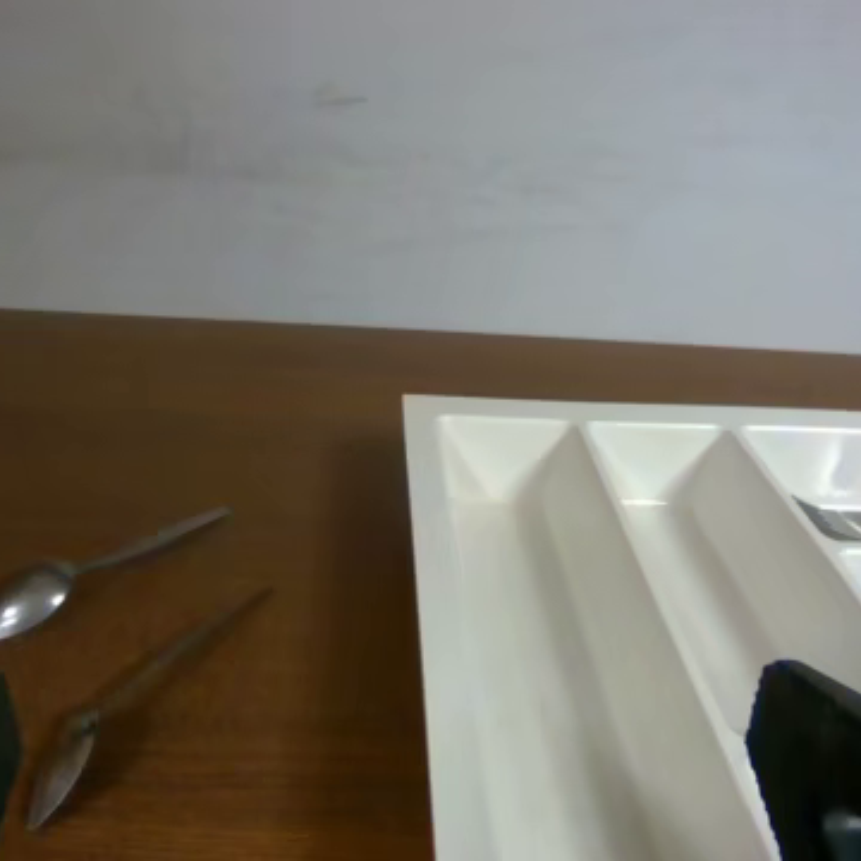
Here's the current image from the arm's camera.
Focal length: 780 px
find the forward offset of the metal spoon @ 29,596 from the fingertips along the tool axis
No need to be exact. 19 centimeters
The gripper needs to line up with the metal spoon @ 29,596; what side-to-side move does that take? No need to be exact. left 15 centimeters
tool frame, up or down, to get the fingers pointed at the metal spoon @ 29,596 down
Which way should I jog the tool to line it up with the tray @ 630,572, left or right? right
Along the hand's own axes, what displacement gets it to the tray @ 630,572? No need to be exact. right 10 centimeters, then down 12 centimeters, then forward 20 centimeters
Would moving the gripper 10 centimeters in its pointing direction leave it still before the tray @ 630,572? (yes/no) yes
